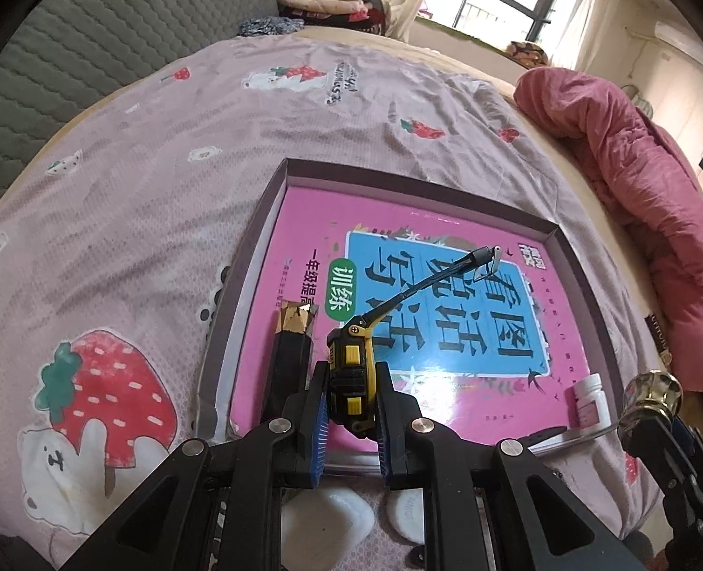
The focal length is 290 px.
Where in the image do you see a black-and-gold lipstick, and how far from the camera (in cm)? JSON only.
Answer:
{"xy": [292, 348], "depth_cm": 14.2}

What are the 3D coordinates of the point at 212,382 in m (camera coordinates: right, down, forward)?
(-0.069, 0.048, 0.125)

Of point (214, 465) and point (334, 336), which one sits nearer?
point (214, 465)

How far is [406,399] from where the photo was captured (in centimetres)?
9.1

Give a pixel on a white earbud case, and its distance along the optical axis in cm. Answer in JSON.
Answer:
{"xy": [327, 521], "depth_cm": 10.8}

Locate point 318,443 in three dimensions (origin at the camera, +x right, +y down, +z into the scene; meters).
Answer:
(-0.010, 0.047, 0.076)

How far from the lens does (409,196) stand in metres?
0.258

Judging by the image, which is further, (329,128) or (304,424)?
(329,128)

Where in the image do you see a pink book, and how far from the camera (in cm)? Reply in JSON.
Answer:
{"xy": [406, 237], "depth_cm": 23.8}

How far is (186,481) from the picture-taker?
50mm

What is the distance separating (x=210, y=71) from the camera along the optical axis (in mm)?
398

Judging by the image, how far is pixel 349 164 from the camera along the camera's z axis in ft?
0.980

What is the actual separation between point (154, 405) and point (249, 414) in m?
0.059

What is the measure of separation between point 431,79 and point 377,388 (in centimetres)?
72.4

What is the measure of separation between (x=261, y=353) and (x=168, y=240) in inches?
4.64

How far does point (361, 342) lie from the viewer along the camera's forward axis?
0.105 m

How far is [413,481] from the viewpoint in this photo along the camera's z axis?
0.063 m

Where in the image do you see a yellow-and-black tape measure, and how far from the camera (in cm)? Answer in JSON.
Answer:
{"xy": [350, 377], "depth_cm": 9.7}

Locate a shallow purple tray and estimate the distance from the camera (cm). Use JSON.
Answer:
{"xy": [275, 200], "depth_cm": 21.8}

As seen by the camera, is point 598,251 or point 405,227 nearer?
point 405,227

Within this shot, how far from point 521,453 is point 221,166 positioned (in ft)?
1.003

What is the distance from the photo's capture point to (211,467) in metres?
0.061
